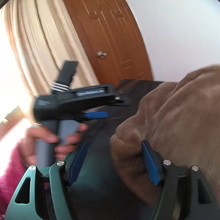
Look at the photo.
The surface at <166, 194> is at a depth of four centimetres.
The surface at <172, 168> is at a depth of six centimetres.
Looking through the camera, the surface at <105, 66> is about one hundred sixteen centimetres away.
Subtracting the depth of the surface at <68, 122> from that of the surface at <149, 32> gives ninety-six centimetres.
